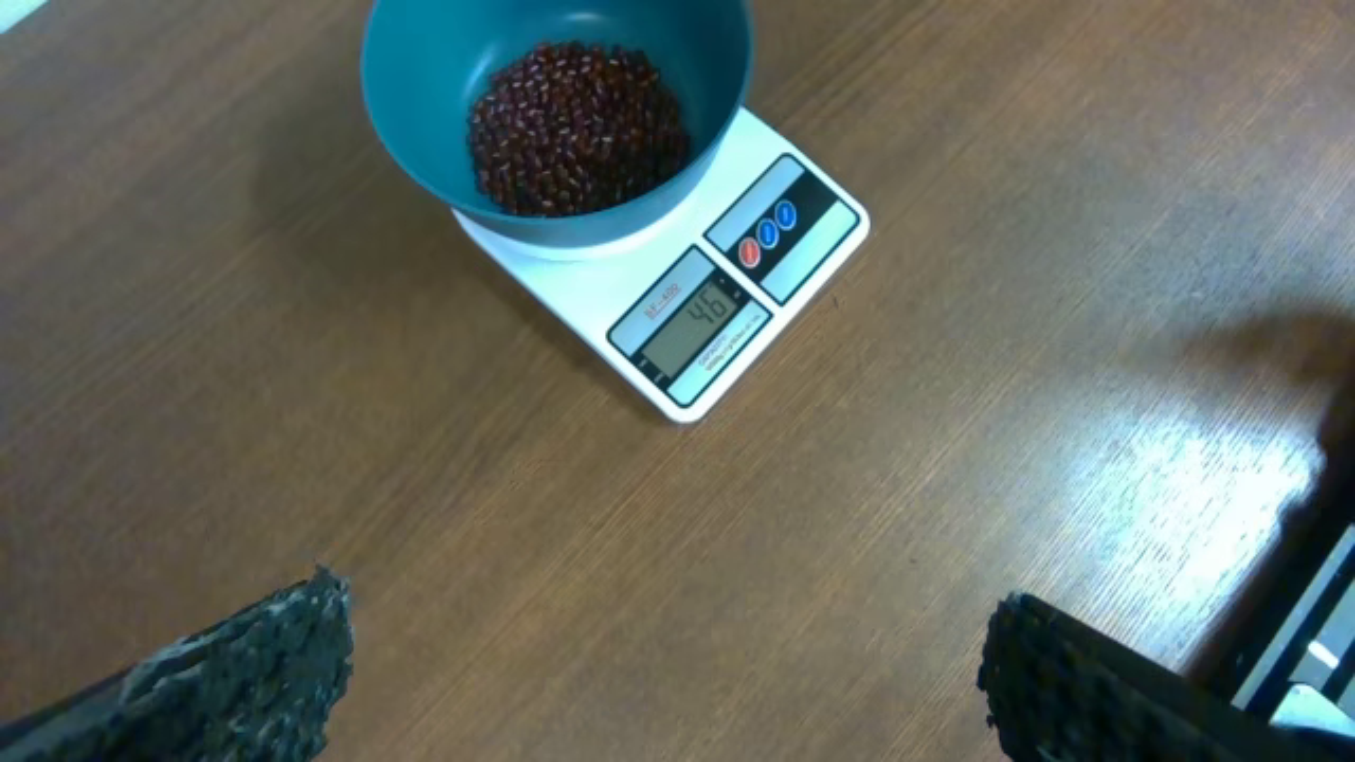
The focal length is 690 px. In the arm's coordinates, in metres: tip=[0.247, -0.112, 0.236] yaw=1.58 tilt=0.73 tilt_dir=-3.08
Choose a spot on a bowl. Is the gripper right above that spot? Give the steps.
Bowl: at (413, 85)
Going straight down, the gripper lands at: (696, 591)
Offset right in the image ~ -0.131 m
Offset up in the image ~ 0.226 m
Image right, in the arm's axes = (cos(yaw), sin(yaw)) = (cos(1.58), sin(1.58)) = (-0.009, 1.000)
Image up, in the arm's axes = (-sin(yaw), cos(yaw)) = (-1.000, -0.009)
Move = offset right * image right + offset up * image up = -0.131 * (-0.009, 1.000) + 0.226 * (-1.000, -0.009) = (-0.225, -0.133) m
Target = tip + move = (0.247, -0.112) + (-0.225, -0.133) = (0.022, -0.245) m
Distance to move = sqrt((-0.225)**2 + (-0.133)**2) = 0.261 m
Lined up (within 0.02 m)? 0.261 >= 0.02, so no
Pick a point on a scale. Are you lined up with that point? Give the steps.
Scale: at (816, 233)
Going straight down, the gripper lands at: (696, 591)
Offset right in the image ~ 0.064 m
Offset up in the image ~ 0.181 m
Image right, in the arm's axes = (cos(yaw), sin(yaw)) = (cos(1.58), sin(1.58)) = (-0.009, 1.000)
Image up, in the arm's axes = (-sin(yaw), cos(yaw)) = (-1.000, -0.009)
Move = offset right * image right + offset up * image up = 0.064 * (-0.009, 1.000) + 0.181 * (-1.000, -0.009) = (-0.182, 0.062) m
Target = tip + move = (0.247, -0.112) + (-0.182, 0.062) = (0.065, -0.050) m
Distance to move = sqrt((-0.182)**2 + 0.062**2) = 0.192 m
Lined up (within 0.02 m)? 0.192 >= 0.02, so no
